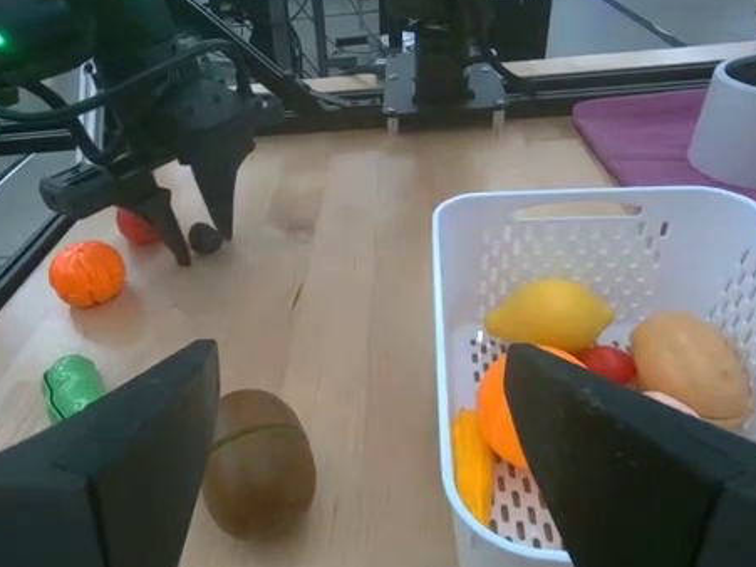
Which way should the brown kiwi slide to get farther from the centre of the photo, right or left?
left

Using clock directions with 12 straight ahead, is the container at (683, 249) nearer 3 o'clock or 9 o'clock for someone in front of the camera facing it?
9 o'clock

